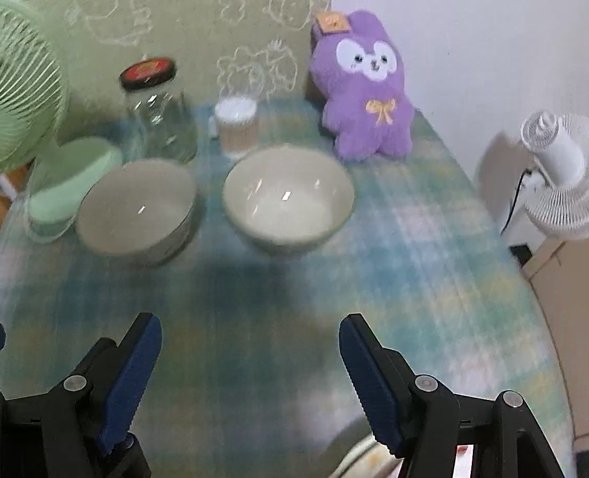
Am I right that the surface at (162, 414) is closer to the camera than the surface at (236, 244), or not?
=> Yes
The surface at (197, 81): less than 20 centimetres from camera?
=> No
I'm trying to figure out if the surface at (378, 67) or the surface at (78, 387) is closer to the camera. Which?
=> the surface at (78, 387)
Please tell me the depth of the surface at (80, 346) as seen from the camera.
=> It's 25.5 centimetres away.
Quick one: depth of the surface at (239, 350)?
=> Maybe 27.3 centimetres.
How far from the surface at (80, 346) is the surface at (197, 81)?
=> The distance is about 41.2 centimetres.
Estimate the true distance between the surface at (162, 414) and the surface at (239, 350).
=> 9.2 centimetres
